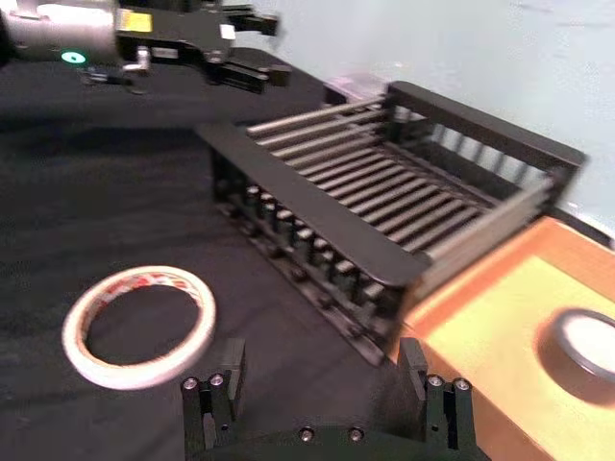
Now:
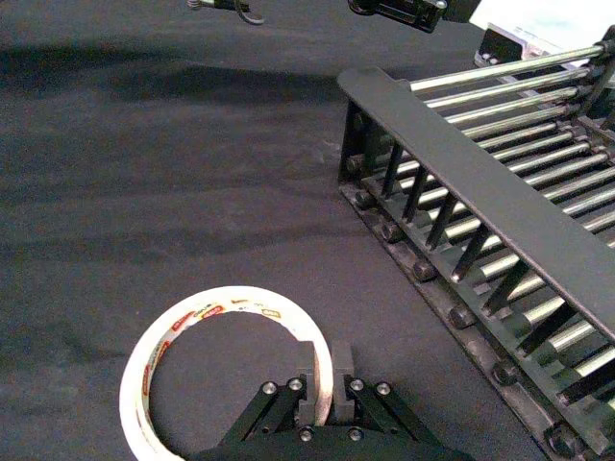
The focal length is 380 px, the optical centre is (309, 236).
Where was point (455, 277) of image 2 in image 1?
[291, 248]
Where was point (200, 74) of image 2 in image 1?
[100, 133]
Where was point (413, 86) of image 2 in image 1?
[249, 130]
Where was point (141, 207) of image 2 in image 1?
[58, 235]
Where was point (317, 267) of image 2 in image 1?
[200, 259]
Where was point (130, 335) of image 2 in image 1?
[57, 319]
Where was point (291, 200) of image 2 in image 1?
[180, 218]
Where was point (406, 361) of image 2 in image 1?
[262, 306]
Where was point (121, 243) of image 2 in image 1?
[43, 261]
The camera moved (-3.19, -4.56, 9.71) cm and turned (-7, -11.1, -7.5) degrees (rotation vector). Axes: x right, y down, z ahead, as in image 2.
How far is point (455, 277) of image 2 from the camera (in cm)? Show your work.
In image 1: (291, 248)
Lens distortion: small
With the camera's turn undone = (291, 248) rotated by (7, 11.1, 7.5) degrees = (367, 204)
Parallax in x = 367 - 455 = -88 px
Pixels from centre = 367 - 309 = 58 px
Depth = (focal length × move right - pixels from centre × move ahead) / parallax = (380 × (-3.19) - 58 × 9.71) / (-88) = (-1212.2 - 563.18) / (-88) = -1775.38 / (-88) = 20.2 cm
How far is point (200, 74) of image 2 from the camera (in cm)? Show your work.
In image 1: (100, 133)
Lens distortion: small
With the camera's turn undone = (100, 133) rotated by (7, 11.1, 7.5) degrees = (198, 70)
Parallax in y = 70 - 74 = -4 px, too small to triangulate
Depth ≈ 39.0 cm
